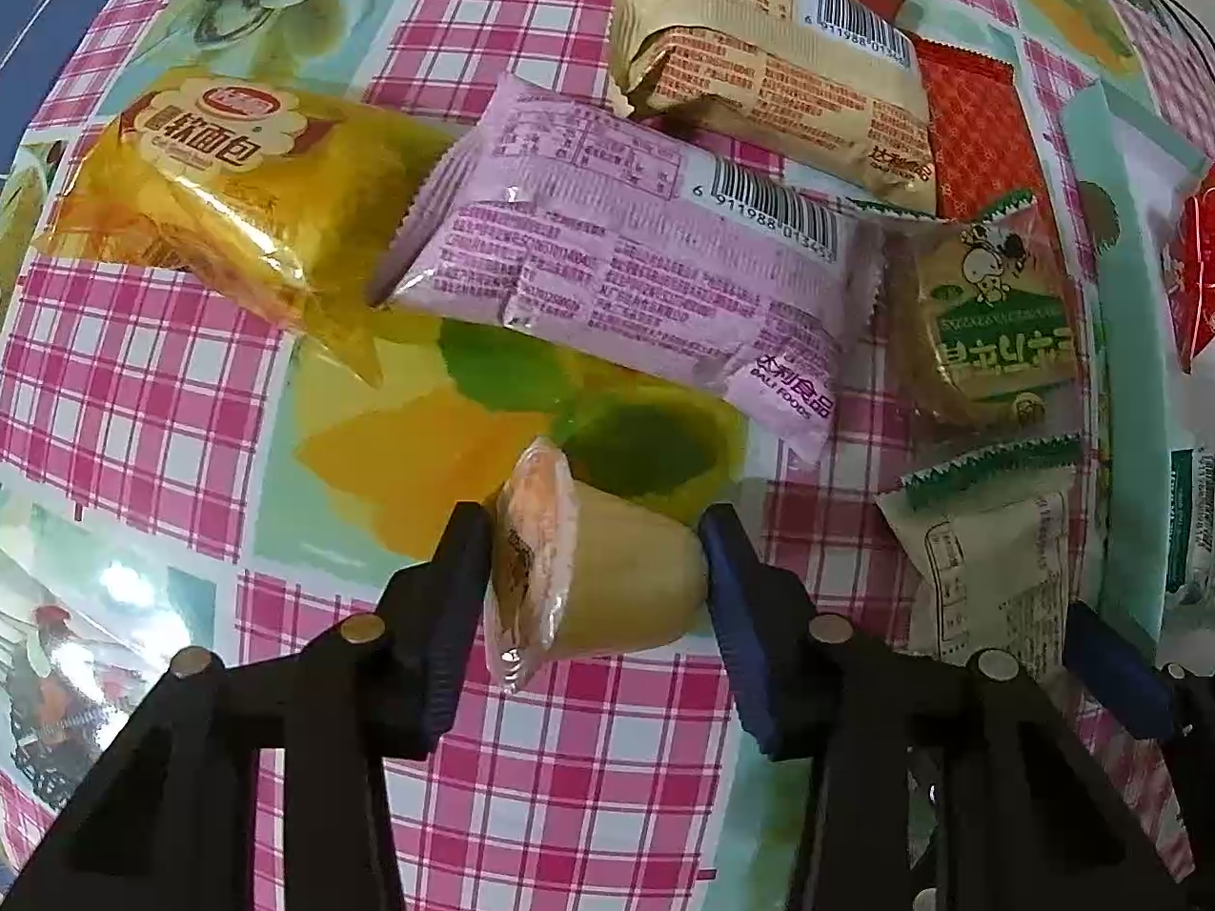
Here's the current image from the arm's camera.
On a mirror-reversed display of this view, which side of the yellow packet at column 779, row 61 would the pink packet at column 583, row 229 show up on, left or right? right
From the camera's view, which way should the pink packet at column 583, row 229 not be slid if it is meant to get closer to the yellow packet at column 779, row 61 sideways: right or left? left
